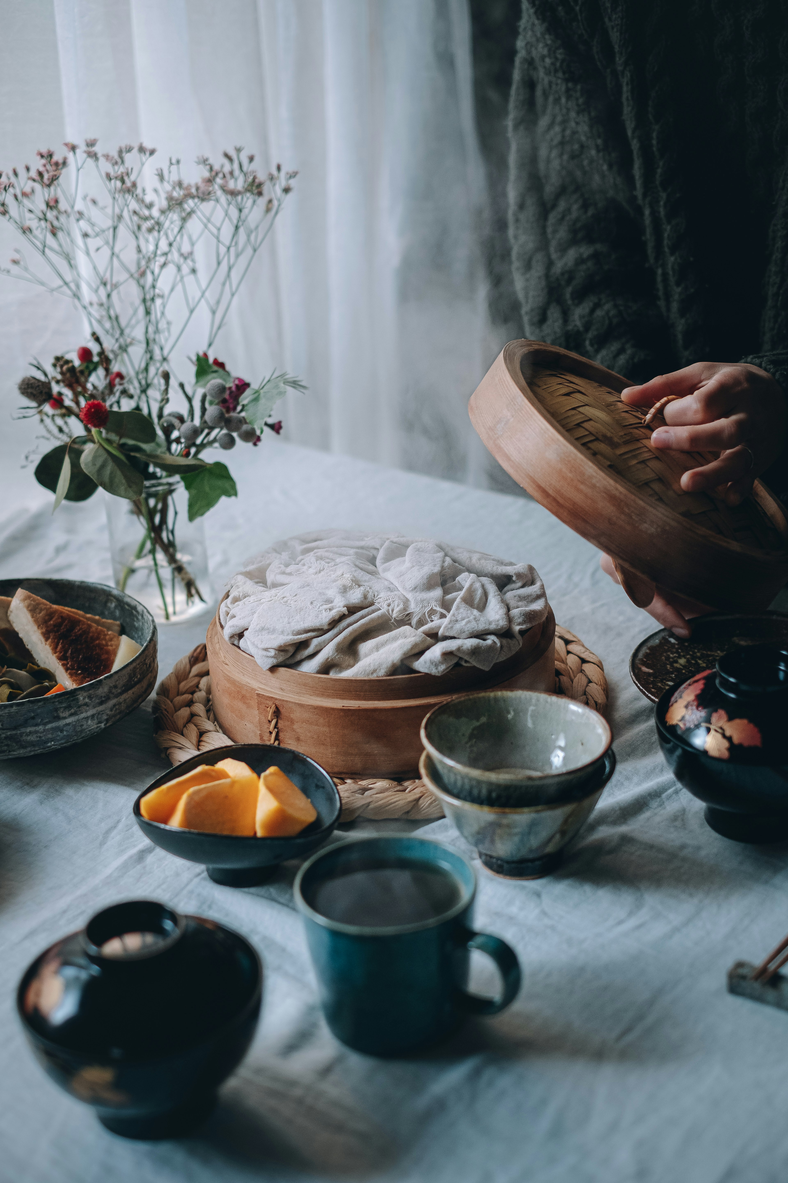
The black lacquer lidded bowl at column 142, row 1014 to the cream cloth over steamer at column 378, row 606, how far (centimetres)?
34.0
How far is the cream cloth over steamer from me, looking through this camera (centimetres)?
80.3
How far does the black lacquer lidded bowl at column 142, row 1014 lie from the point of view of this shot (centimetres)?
52.7
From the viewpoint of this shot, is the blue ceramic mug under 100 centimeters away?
yes
